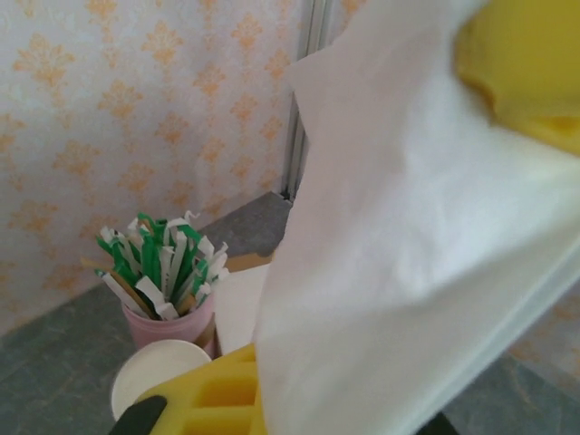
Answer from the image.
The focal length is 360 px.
Question: So how far away from us is pixel (157, 221) in this picture (cm)? Digits only.
Answer: 41.5

Question: Please tell me the depth of pixel (68, 329) as seen from the camera. (in cm) Digits only.
Answer: 52.2

Question: Estimate the distance between the camera and pixel (101, 26). (in cm) Digits only.
Answer: 40.3

Question: I'd like to know which is nearer the camera: pixel (507, 363) or pixel (152, 297).
Answer: pixel (152, 297)

